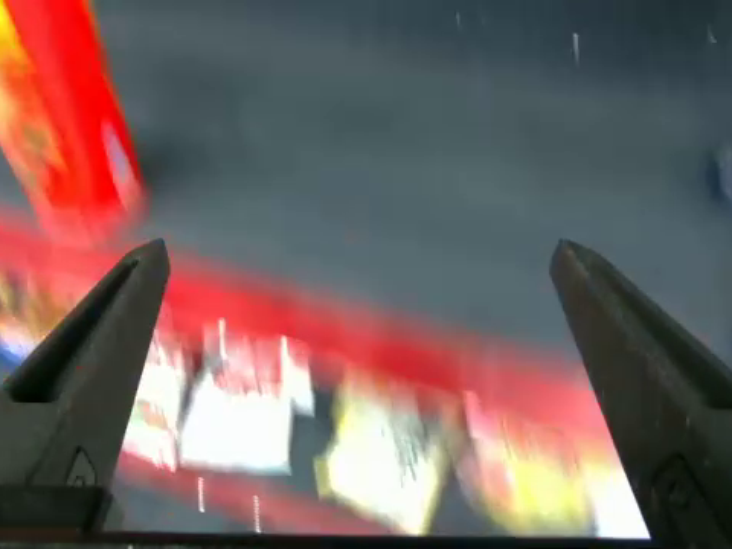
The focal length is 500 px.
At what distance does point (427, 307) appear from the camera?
0.259 metres

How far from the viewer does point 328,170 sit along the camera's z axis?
324mm

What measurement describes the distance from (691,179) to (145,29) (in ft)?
1.454

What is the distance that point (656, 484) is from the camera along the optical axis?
0.289 ft

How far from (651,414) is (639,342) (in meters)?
0.012

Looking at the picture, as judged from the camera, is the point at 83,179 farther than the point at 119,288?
Yes

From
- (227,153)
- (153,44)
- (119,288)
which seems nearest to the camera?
(119,288)

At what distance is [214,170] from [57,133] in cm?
9.3

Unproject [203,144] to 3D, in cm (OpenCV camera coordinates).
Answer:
(-10.8, -8.7, 32.8)

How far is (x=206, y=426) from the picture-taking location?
2.003 ft

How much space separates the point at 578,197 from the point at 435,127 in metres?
0.108

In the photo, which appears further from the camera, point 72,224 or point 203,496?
point 203,496

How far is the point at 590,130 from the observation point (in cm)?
38.6

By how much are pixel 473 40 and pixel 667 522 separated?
1.378 feet

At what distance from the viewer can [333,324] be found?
0.822 feet

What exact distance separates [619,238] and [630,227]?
0.046ft

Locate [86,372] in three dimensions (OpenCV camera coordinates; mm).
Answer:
(-45, 16, 78)

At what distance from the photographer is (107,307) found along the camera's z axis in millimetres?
93

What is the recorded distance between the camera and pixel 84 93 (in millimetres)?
232

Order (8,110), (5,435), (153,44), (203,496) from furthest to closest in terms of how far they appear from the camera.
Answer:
(203,496), (153,44), (8,110), (5,435)

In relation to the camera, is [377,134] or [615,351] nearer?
[615,351]

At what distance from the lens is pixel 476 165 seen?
0.344m

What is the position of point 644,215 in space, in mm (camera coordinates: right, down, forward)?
(172, -37, 330)
